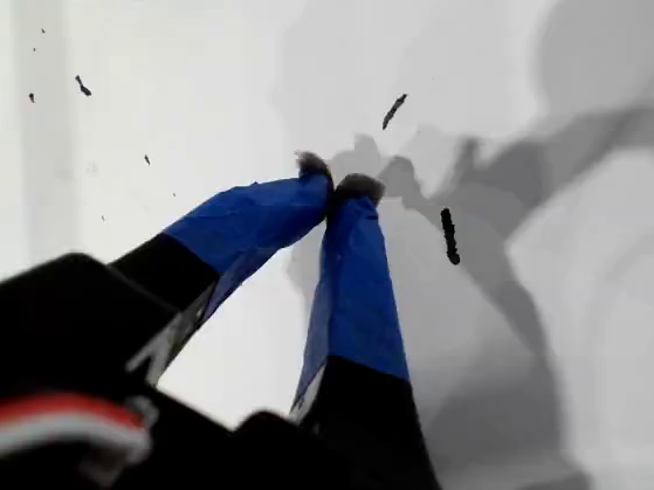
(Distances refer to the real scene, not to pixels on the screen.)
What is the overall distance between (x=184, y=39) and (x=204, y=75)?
16 mm

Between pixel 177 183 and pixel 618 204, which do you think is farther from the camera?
pixel 177 183

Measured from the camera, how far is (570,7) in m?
0.15

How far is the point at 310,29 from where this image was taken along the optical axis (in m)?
0.19

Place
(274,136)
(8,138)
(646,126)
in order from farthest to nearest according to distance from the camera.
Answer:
1. (8,138)
2. (274,136)
3. (646,126)

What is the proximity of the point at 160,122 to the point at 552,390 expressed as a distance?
17.2cm

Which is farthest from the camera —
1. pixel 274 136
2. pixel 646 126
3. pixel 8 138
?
pixel 8 138

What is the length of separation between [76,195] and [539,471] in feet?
0.72

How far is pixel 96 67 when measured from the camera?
24.3 centimetres

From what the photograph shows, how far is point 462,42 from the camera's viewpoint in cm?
16.4

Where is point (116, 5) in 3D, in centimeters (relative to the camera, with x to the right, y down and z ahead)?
(-8.4, -9.6, 23.3)

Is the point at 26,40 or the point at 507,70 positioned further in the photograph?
the point at 26,40

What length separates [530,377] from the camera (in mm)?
173

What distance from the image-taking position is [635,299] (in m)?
0.15

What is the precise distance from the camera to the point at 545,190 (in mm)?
161

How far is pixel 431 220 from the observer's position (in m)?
0.18

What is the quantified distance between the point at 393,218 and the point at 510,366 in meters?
0.06

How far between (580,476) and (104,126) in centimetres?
22.1

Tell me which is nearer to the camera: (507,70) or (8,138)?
(507,70)

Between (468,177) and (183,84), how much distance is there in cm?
11.7

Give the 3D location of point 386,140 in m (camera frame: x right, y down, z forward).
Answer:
(0.019, -0.033, 0.182)

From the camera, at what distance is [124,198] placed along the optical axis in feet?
0.81

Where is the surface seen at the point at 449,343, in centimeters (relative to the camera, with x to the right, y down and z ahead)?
(4.0, 3.2, 18.5)
